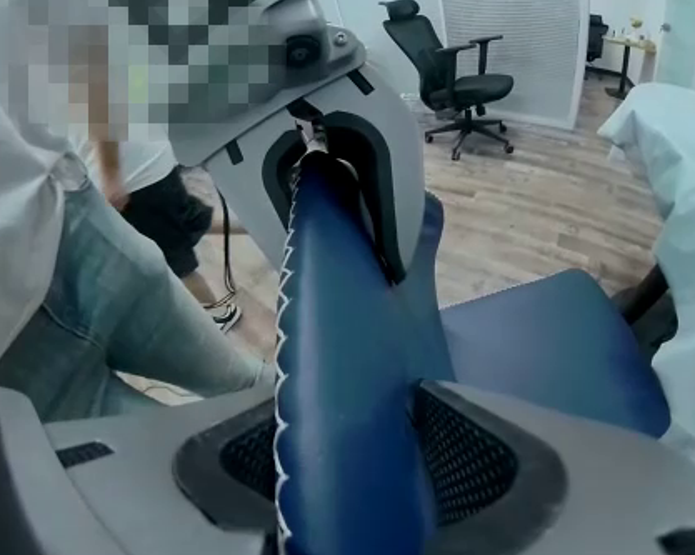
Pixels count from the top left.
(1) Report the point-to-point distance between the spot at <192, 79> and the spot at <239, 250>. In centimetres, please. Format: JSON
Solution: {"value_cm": 159.8}
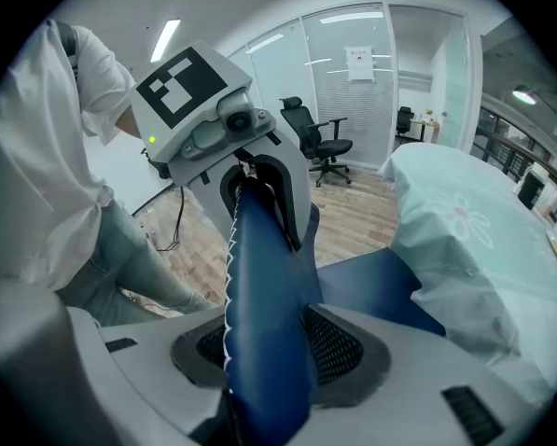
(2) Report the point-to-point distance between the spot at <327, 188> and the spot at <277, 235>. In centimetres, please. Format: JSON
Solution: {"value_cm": 167.3}
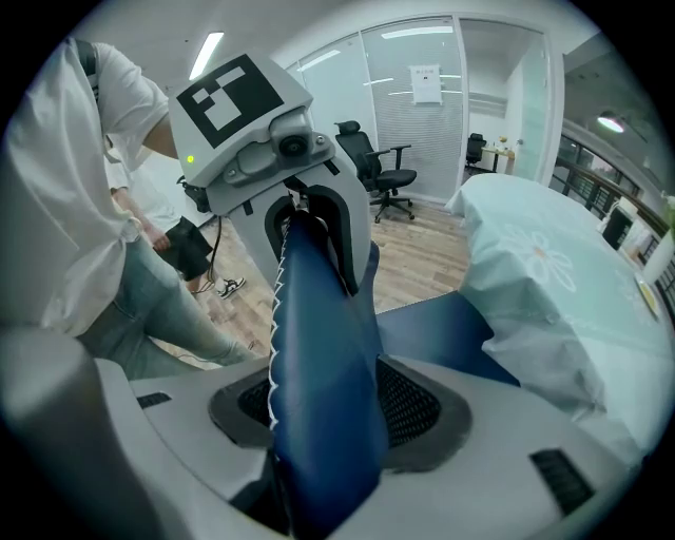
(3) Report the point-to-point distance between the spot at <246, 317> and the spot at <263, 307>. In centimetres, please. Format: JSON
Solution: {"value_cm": 15.8}
